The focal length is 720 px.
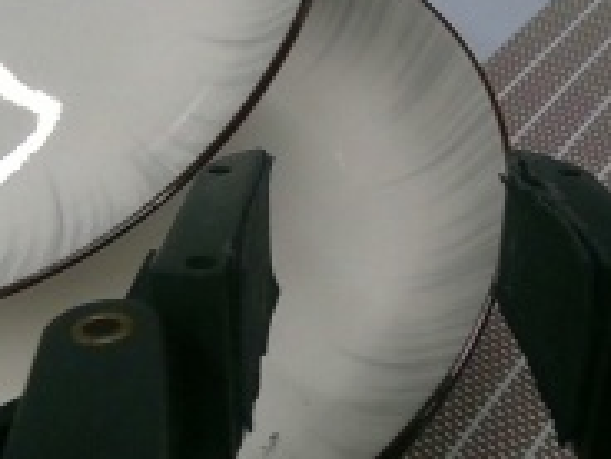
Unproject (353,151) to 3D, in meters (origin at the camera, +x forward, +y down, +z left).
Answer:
(0.183, -0.020, -0.012)

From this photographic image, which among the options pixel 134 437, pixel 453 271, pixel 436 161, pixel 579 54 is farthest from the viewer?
pixel 579 54

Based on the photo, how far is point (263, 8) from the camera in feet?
0.506

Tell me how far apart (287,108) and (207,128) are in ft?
0.151

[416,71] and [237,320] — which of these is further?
[416,71]

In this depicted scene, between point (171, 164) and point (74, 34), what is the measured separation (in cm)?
4.1

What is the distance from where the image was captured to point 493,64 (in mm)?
222

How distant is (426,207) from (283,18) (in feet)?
0.172

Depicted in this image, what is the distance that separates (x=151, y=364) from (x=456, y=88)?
4.68 inches

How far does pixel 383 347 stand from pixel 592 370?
7.5 centimetres

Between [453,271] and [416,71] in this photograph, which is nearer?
[453,271]

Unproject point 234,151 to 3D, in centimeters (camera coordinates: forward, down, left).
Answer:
(19.3, -2.1, 1.9)

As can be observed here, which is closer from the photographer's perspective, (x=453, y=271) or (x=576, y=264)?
(x=576, y=264)

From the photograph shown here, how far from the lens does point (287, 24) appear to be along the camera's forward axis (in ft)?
0.492

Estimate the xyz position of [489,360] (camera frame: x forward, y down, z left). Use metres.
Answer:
(0.167, 0.030, -0.043)

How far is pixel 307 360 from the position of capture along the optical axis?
0.512 ft

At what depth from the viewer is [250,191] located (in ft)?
0.304

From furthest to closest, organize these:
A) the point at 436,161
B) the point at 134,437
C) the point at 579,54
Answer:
the point at 579,54 → the point at 436,161 → the point at 134,437

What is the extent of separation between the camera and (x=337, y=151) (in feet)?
0.606

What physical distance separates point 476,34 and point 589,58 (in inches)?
1.43

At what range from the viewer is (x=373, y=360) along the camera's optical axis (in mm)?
146

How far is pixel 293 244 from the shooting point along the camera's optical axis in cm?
17.5

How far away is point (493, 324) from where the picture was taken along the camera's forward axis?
0.564 ft
